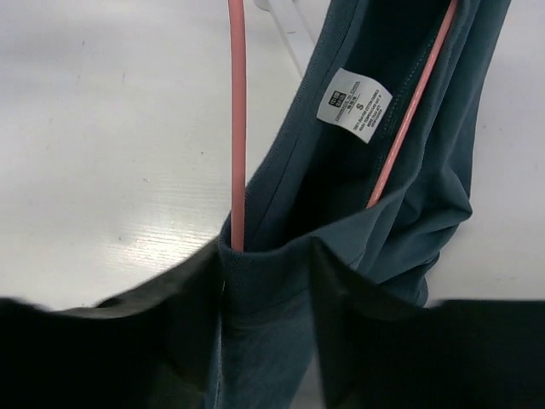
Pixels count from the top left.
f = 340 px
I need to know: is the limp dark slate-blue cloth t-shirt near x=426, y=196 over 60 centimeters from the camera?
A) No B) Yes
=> A)
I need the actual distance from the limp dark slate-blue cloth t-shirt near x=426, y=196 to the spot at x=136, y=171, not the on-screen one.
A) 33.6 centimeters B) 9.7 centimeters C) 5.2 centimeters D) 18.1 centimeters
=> A)
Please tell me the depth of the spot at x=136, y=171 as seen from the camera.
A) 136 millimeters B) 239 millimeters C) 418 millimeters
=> C)
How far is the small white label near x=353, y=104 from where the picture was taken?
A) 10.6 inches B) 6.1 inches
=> B)
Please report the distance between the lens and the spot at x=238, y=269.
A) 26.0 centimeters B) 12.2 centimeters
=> B)
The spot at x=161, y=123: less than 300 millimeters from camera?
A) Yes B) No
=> B)
